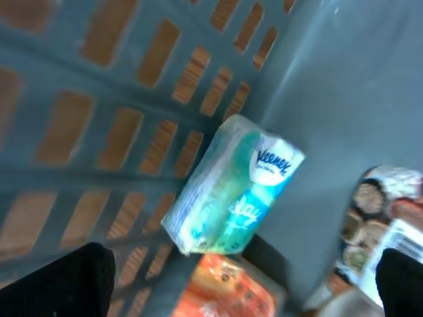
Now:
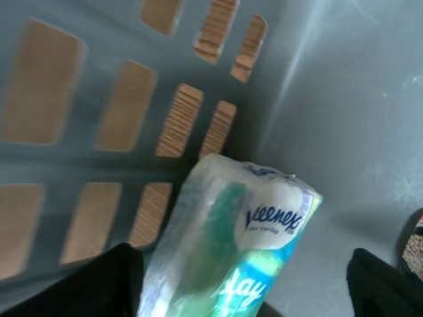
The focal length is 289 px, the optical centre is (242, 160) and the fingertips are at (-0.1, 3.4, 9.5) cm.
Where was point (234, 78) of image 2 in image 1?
[252, 67]
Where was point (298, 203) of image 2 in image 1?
[290, 154]
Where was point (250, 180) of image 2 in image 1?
[263, 131]
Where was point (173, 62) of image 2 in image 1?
[221, 51]
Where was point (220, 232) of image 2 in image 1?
[241, 162]
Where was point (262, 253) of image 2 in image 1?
[262, 187]
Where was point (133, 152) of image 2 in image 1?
[188, 105]
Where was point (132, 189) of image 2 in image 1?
[182, 131]
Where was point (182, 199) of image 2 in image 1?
[215, 142]
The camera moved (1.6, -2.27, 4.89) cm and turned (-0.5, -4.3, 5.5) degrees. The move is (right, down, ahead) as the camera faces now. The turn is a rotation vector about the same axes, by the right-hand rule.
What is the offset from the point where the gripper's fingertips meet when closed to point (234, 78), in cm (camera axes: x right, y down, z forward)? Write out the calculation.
Same point in image 1: (252, 67)
Lens distortion: small
Corrected for the turn = (252, 67) rotated by (0.5, 4.3, -5.5) degrees = (265, 62)
Disparity in x = 265 - 234 = 31 px
Pixels from centre = 265 - 242 = 23 px
Depth = (focal length × move right - pixels from centre × move ahead) / disparity = (289 × 1.6 - 23 × 4.89) / 31 = (462.4 - 112.47) / 31 = 349.93 / 31 = 11.3 cm
Right of the camera = (x - centre x) × depth / focal length = (234 - 242) × 11.3 / 289 = -0.3 cm
Down from the camera = (y - centre y) × depth / focal length = (78 - 160) × 11.3 / 289 = -3.2 cm
Offset = (right, down, depth) - fingertips = (-0.3, -3.2, 11.3) - (-0.1, 3.4, 9.5) = (-0.2, -6.6, 1.8) cm
Between the fingers? no
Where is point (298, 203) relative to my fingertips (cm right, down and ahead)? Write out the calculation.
Same point in image 1: (290, 154)
Lens distortion: small
Corrected for the turn = (290, 154) rotated by (0.5, 4.3, -5.5) degrees = (312, 146)
Disparity in y = 146 - 203 = -57 px
Pixels from centre = 146 - 160 = -14 px
Depth = (focal length × move down - pixels from centre × move ahead) / disparity = (289 × (-2.27) - (-14) × 4.89) / (-57) = (-656.03 - (-68.46)) / (-57) = -587.57 / (-57) = 10.3 cm
Right of the camera = (x - centre x) × depth / focal length = (298 - 242) × 10.3 / 289 = 2.0 cm
Down from the camera = (y - centre y) × depth / focal length = (203 - 160) × 10.3 / 289 = 1.5 cm
Offset = (right, down, depth) - fingertips = (2.0, 1.5, 10.3) - (-0.1, 3.4, 9.5) = (2.1, -1.9, 0.8) cm
Between the fingers? no
